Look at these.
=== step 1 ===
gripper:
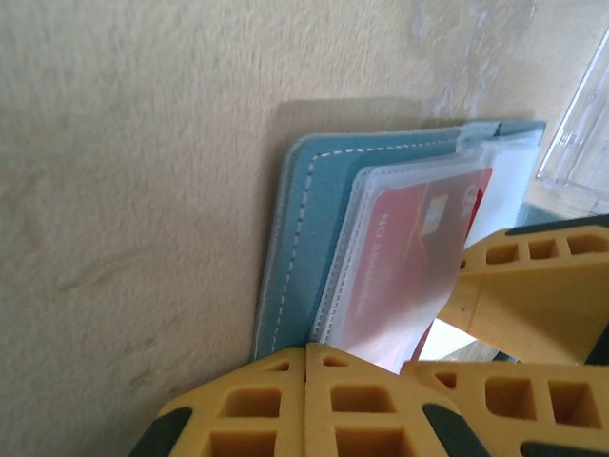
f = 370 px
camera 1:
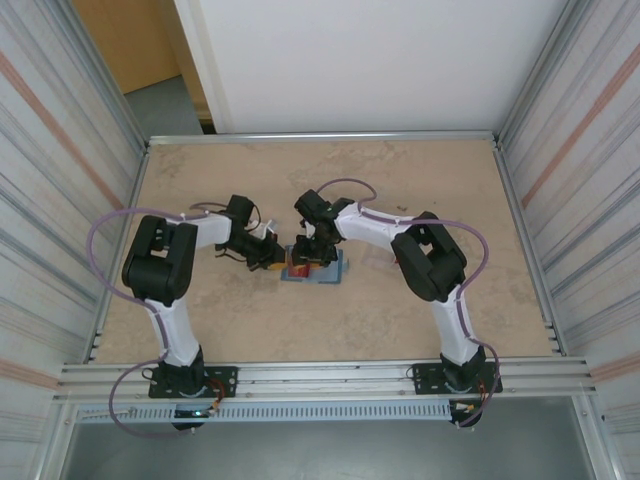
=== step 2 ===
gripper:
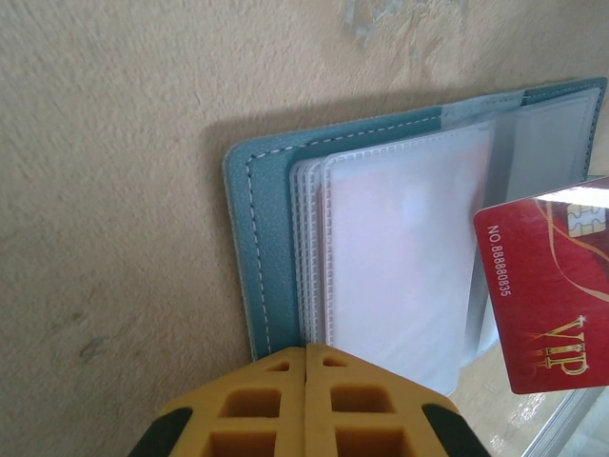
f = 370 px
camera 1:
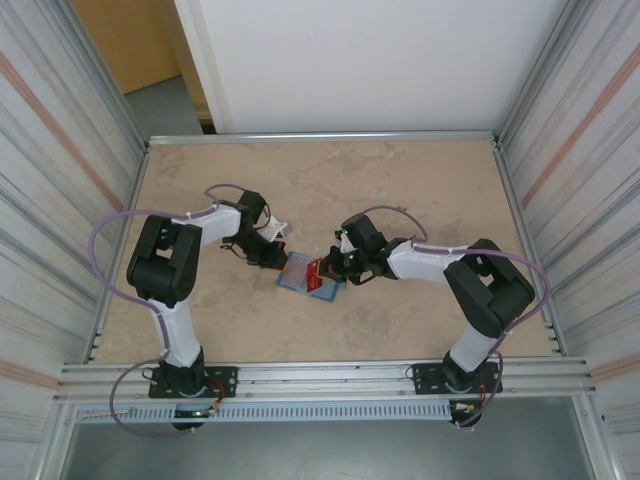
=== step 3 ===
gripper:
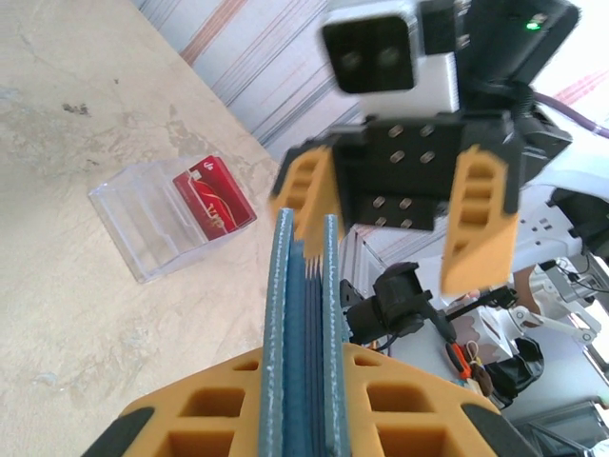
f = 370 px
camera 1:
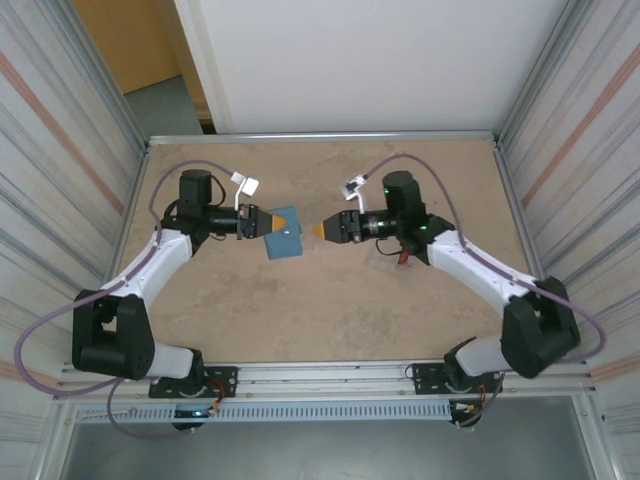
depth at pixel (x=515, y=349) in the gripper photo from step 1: 132 mm
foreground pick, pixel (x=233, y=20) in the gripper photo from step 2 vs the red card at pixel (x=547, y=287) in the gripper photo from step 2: pixel (x=233, y=20) in the gripper photo from step 2
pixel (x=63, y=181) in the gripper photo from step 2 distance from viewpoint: 59 mm
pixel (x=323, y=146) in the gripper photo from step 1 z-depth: 67 mm
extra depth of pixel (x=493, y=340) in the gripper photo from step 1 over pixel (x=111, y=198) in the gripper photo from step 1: 85 mm
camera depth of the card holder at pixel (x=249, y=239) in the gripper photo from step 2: 75 mm
